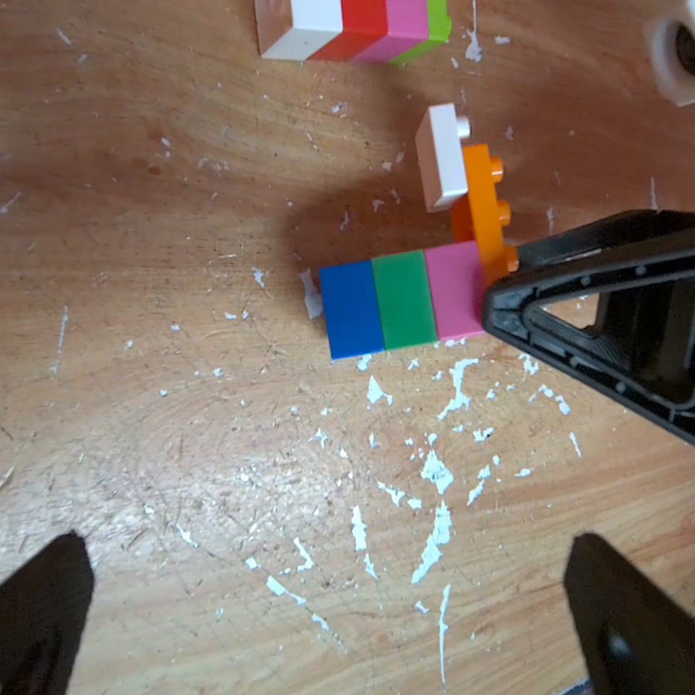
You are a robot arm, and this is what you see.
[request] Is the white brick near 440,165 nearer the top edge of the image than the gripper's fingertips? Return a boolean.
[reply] True
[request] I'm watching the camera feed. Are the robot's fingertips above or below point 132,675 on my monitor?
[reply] Above
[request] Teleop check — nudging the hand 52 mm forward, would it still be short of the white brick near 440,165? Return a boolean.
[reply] True
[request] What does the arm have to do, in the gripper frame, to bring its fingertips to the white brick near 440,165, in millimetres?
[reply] right: 42, up: 43, forward: 115
